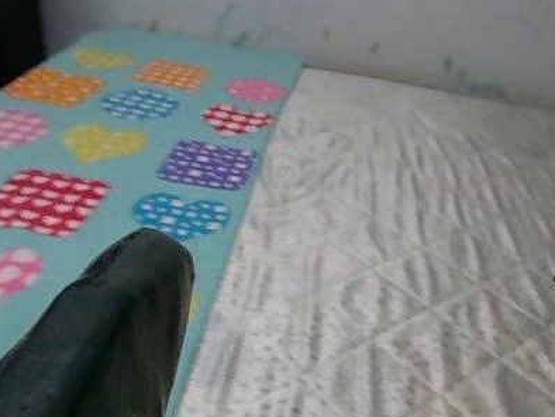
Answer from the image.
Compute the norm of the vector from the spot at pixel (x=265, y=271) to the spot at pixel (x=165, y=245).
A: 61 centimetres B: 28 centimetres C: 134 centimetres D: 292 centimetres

A

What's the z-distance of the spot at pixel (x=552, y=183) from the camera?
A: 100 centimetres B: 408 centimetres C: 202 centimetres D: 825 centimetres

A

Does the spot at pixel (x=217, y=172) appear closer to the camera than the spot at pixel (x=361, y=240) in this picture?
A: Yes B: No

B

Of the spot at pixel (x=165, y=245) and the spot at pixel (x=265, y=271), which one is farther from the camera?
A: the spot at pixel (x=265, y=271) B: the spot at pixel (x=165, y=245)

A

